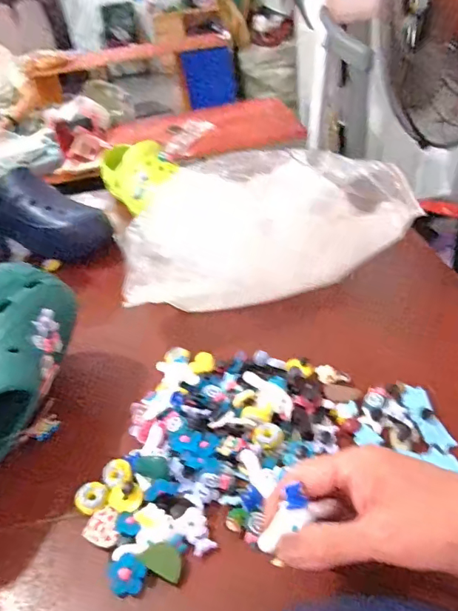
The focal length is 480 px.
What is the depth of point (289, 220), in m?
0.506
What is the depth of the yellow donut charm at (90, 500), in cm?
36.4
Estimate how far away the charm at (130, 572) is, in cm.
31.6
